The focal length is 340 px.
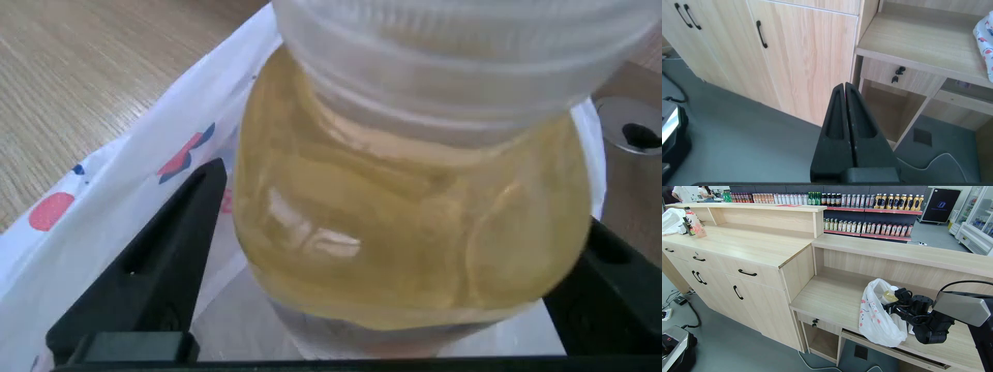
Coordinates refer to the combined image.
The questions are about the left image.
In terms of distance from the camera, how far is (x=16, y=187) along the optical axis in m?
0.20

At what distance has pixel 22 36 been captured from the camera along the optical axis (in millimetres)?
271

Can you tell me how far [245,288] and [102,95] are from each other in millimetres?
175

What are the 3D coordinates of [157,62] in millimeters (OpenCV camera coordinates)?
(-134, -93, 260)

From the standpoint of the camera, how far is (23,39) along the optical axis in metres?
0.27

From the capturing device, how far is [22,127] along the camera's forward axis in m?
0.22

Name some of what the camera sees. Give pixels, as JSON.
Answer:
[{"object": "bottle", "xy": [414, 226]}]

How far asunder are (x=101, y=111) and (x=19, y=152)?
53 mm

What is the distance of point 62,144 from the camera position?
21.5 cm

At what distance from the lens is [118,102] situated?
0.24m

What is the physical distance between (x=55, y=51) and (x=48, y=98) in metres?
0.05

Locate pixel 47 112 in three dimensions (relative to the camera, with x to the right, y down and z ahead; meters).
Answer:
(-0.193, -0.048, 0.229)

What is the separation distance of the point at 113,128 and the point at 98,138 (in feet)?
0.04

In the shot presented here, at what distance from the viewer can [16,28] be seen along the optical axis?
0.903 feet

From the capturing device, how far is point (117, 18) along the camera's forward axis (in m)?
0.29
